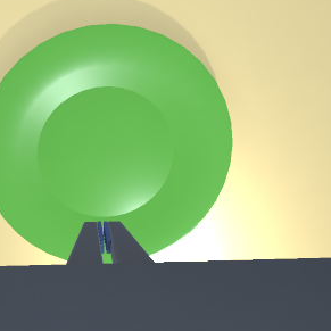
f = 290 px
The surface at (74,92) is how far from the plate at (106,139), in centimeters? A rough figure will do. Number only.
6
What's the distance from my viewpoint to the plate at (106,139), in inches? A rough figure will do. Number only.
12
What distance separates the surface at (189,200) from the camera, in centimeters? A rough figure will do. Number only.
35
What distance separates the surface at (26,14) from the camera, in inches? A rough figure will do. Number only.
10
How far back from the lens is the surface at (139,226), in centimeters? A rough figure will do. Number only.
35
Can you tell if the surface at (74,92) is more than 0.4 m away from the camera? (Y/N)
N.
